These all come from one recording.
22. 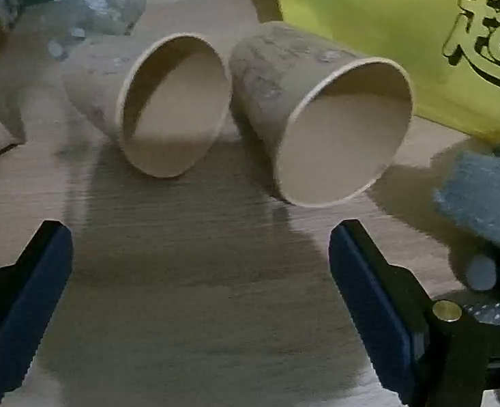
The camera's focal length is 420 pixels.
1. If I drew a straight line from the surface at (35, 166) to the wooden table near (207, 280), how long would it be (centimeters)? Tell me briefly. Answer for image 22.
Close to 13.6 centimetres.
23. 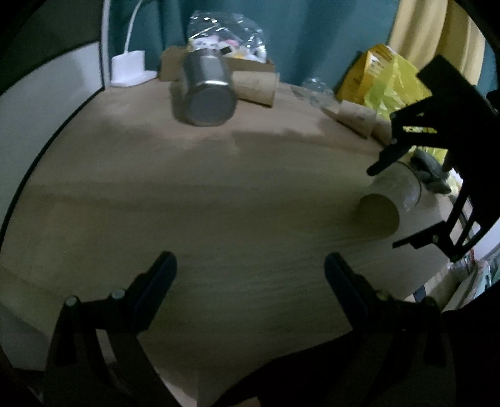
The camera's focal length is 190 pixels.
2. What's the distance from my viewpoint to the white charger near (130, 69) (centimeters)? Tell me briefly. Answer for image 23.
It's roughly 29.4 centimetres from the lens.
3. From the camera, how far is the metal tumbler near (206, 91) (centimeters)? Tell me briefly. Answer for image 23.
Somewhere near 19.4 centimetres.
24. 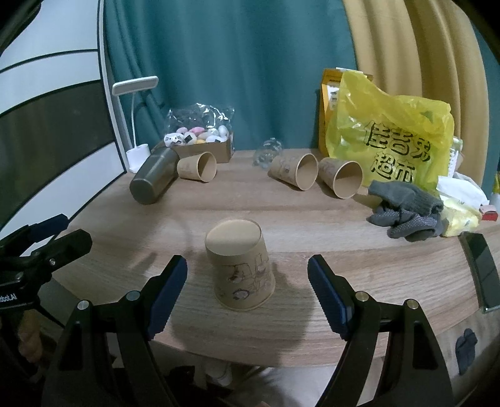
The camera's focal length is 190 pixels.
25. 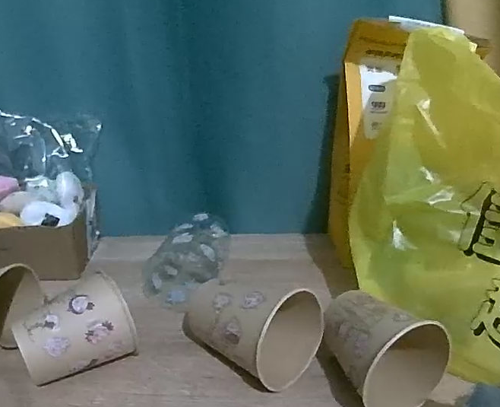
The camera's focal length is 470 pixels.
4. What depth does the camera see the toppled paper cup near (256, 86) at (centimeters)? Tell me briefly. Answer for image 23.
The toppled paper cup near (256, 86) sits about 28.5 centimetres away.
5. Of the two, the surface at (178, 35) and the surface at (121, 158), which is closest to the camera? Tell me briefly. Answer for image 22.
The surface at (178, 35) is in front.
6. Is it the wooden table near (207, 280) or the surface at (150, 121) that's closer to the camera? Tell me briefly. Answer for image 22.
Looks like the wooden table near (207, 280).
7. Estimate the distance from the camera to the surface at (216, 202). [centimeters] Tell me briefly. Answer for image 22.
20.8 centimetres from the camera.
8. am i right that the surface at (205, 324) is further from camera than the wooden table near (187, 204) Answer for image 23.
No
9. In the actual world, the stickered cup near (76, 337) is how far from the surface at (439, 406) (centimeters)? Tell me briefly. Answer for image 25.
Straight line: 26.4 centimetres.
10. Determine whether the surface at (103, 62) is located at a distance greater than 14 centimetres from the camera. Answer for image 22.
Yes
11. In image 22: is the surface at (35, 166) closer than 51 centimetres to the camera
Yes
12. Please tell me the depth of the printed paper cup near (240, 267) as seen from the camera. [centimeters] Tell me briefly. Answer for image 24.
About 15.4 centimetres.
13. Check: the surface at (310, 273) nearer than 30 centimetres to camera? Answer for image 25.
No
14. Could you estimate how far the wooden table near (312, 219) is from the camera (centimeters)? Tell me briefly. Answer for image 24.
It's 29.7 centimetres away.
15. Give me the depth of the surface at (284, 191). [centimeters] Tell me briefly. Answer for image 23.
Estimated at 19.3 centimetres.
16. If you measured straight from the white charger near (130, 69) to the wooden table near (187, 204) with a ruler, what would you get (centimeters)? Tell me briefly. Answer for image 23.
It comes to 40.0 centimetres.
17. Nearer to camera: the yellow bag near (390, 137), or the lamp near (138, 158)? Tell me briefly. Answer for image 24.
The closer one is the yellow bag.
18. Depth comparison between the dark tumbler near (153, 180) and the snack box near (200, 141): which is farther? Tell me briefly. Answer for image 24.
I'd go with the snack box.
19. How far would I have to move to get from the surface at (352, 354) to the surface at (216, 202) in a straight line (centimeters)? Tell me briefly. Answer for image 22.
It comes to 9.9 centimetres.
